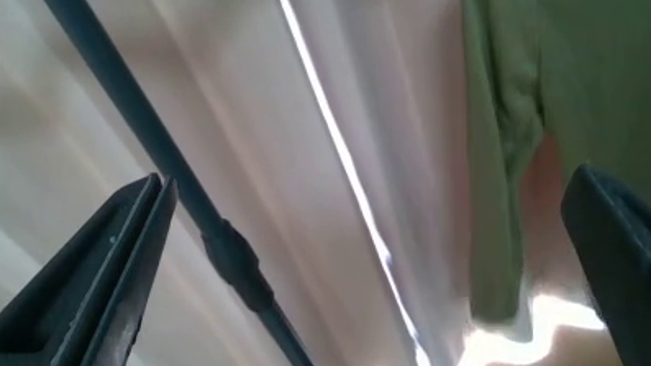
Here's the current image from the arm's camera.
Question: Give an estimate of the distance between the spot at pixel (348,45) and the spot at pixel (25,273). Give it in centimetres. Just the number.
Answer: 48.6

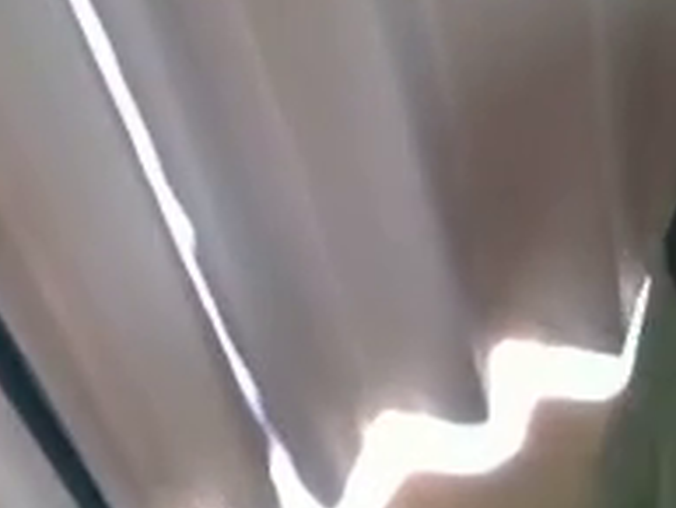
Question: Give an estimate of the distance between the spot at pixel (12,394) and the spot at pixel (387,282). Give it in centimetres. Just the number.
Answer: 52.8

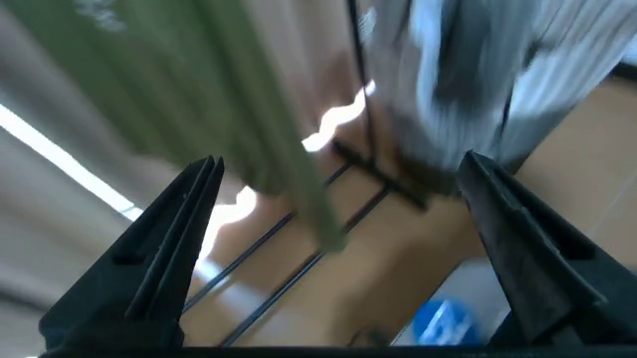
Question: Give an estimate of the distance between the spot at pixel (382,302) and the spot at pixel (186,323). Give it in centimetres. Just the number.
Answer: 52.2

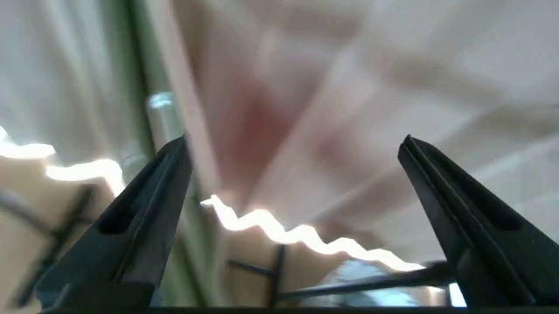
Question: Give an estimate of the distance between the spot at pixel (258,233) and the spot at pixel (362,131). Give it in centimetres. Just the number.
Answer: 67.3

